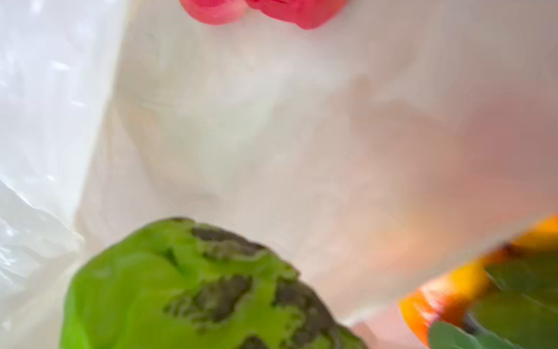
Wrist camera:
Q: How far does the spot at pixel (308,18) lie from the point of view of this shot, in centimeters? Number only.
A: 25.6
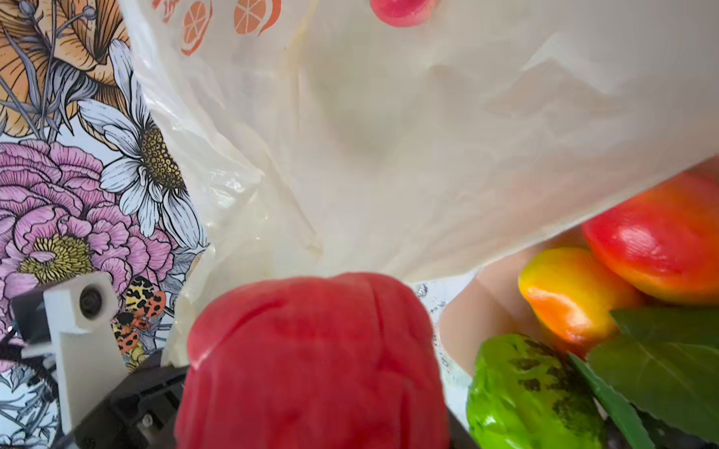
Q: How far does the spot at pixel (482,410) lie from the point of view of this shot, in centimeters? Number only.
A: 19.7
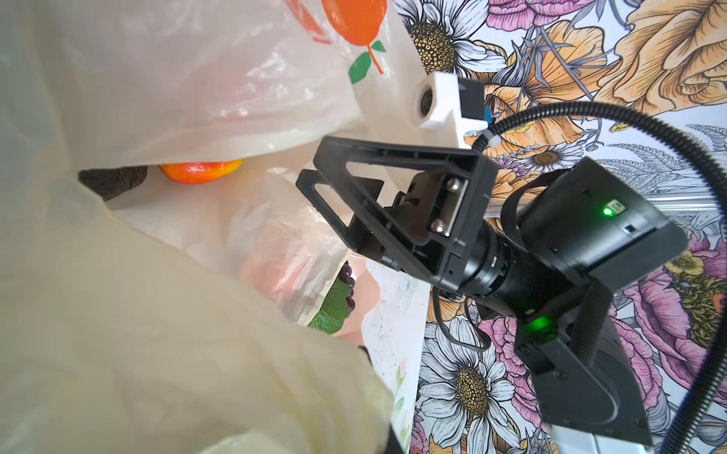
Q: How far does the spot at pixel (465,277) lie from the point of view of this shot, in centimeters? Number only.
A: 17.8
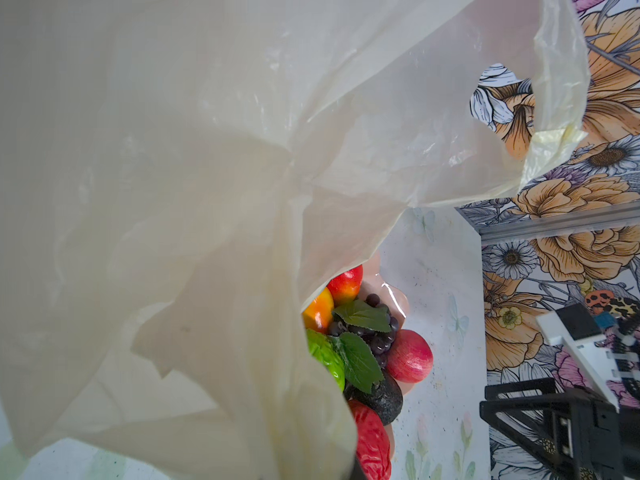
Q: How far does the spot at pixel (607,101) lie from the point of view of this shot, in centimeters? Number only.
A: 46.8
